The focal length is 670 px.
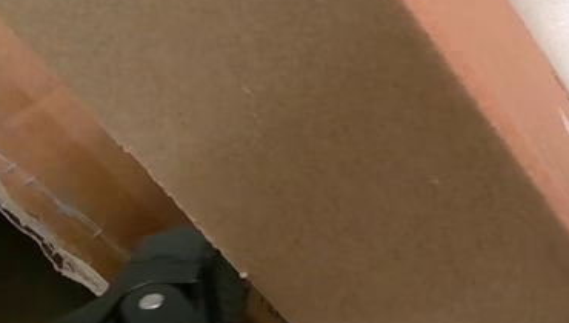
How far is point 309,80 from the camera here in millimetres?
101

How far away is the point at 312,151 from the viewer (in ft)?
0.352

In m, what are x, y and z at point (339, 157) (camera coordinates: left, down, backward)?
(-0.009, -0.001, -0.106)

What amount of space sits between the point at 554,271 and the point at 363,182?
0.115 ft

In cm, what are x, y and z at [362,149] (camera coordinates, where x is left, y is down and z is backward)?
(-1.2, -0.2, -10.5)

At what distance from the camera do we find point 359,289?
0.389 ft

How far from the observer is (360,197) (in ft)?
0.357

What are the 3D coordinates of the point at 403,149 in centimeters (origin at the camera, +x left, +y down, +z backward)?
(-1.9, -0.2, -10.2)

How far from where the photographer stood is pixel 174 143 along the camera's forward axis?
114 millimetres

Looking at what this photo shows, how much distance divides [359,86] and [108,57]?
0.131 feet

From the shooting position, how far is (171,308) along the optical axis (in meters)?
0.113

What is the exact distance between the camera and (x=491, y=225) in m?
0.104

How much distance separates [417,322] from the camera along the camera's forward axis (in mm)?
118

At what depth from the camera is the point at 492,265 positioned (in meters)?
0.108
